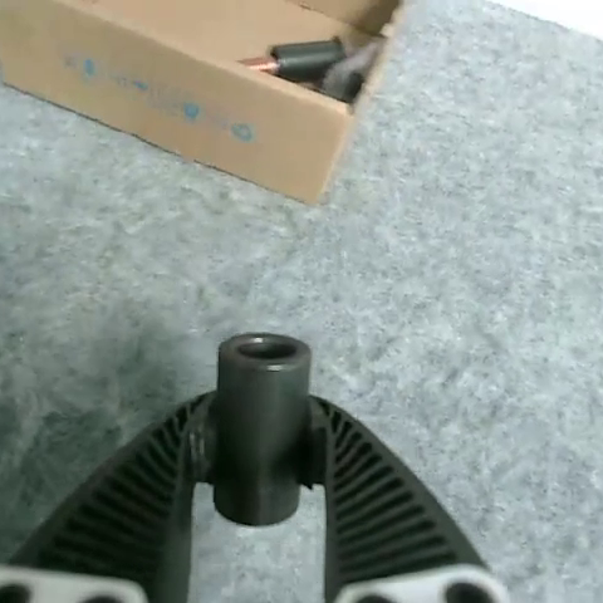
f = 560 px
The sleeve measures 2 centimeters across.
